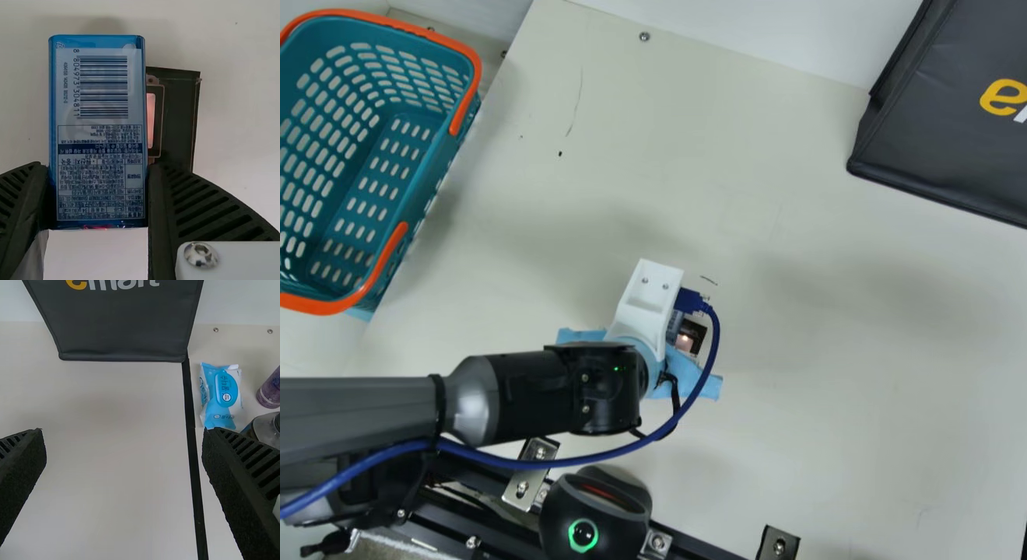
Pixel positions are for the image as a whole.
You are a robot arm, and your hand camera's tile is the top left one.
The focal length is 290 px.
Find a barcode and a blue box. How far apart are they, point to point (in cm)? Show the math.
Barcode: pixel (103, 86), depth ≈ 11.5 cm
Blue box: pixel (102, 138), depth ≈ 11.6 cm
Difference in the image plane ≈ 2.1 cm
Depth difference = 11.6 - 11.5 = 0.1 cm
Distance = √(difference in the image plane² + depth difference²) = √(2.1² + 0.1²) = 2.1 cm
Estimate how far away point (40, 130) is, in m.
0.14
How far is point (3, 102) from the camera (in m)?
0.14
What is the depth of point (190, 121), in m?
0.14
